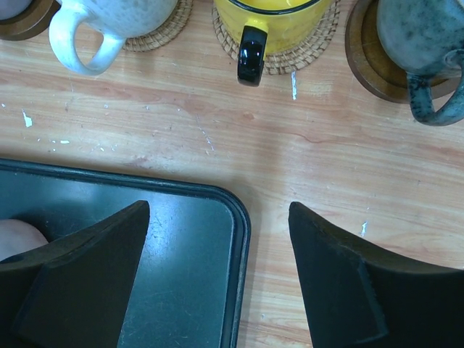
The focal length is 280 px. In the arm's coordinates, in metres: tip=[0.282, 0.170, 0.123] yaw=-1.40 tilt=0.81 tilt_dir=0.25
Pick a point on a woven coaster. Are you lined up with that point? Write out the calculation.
Woven coaster: pixel (170, 29)
Where the gripper would land, going straight down: (230, 188)
Gap right in the image: about -0.053 m
Gap up in the image: about 0.137 m
Image right, in the arm's axes = (cos(yaw), sin(yaw)) = (cos(-1.40), sin(-1.40)) = (0.170, -0.985)
Image up, in the arm's axes = (-sin(yaw), cos(yaw)) = (0.985, 0.170)
Move = gap right * image right + gap up * image up = -0.053 * (0.170, -0.985) + 0.137 * (0.985, 0.170) = (0.126, 0.075) m
New position = tip + move = (0.282, 0.170) + (0.126, 0.075) = (0.408, 0.245) m
Distance to move = sqrt(0.126^2 + 0.075^2) = 0.147 m
Lined up (within 0.02 m)? 0.147 >= 0.02, so no
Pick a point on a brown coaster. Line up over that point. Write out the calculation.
Brown coaster: pixel (288, 61)
Where the gripper would land, going straight down: (230, 188)
Gap right in the image: about 0.049 m
Gap up in the image: about 0.108 m
Image right, in the arm's axes = (cos(yaw), sin(yaw)) = (cos(-1.40), sin(-1.40)) = (0.170, -0.985)
Image up, in the arm's axes = (-sin(yaw), cos(yaw)) = (0.985, 0.170)
Move = gap right * image right + gap up * image up = 0.049 * (0.170, -0.985) + 0.108 * (0.985, 0.170) = (0.115, -0.030) m
New position = tip + move = (0.282, 0.170) + (0.115, -0.030) = (0.397, 0.140) m
Distance to move = sqrt(0.115^2 + (-0.030)^2) = 0.119 m
Lined up before moving (within 0.02 m)? 0.119 >= 0.02, so no
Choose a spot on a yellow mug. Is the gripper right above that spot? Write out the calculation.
Yellow mug: pixel (266, 27)
Where the gripper would land, going straight down: (230, 188)
Gap right in the image: about 0.026 m
Gap up in the image: about 0.103 m
Image right, in the arm's axes = (cos(yaw), sin(yaw)) = (cos(-1.40), sin(-1.40)) = (0.170, -0.985)
Image up, in the arm's axes = (-sin(yaw), cos(yaw)) = (0.985, 0.170)
Move = gap right * image right + gap up * image up = 0.026 * (0.170, -0.985) + 0.103 * (0.985, 0.170) = (0.106, -0.008) m
New position = tip + move = (0.282, 0.170) + (0.106, -0.008) = (0.388, 0.162) m
Distance to move = sqrt(0.106^2 + (-0.008)^2) = 0.106 m
Lined up (within 0.02 m)? 0.106 >= 0.02, so no
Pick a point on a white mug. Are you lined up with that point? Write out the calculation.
White mug: pixel (119, 19)
Where the gripper would land, going straight down: (230, 188)
Gap right in the image: about -0.072 m
Gap up in the image: about 0.121 m
Image right, in the arm's axes = (cos(yaw), sin(yaw)) = (cos(-1.40), sin(-1.40)) = (0.170, -0.985)
Image up, in the arm's axes = (-sin(yaw), cos(yaw)) = (0.985, 0.170)
Move = gap right * image right + gap up * image up = -0.072 * (0.170, -0.985) + 0.121 * (0.985, 0.170) = (0.107, 0.091) m
New position = tip + move = (0.282, 0.170) + (0.107, 0.091) = (0.389, 0.261) m
Distance to move = sqrt(0.107^2 + 0.091^2) = 0.140 m
Lined up (within 0.02 m)? 0.140 >= 0.02, so no
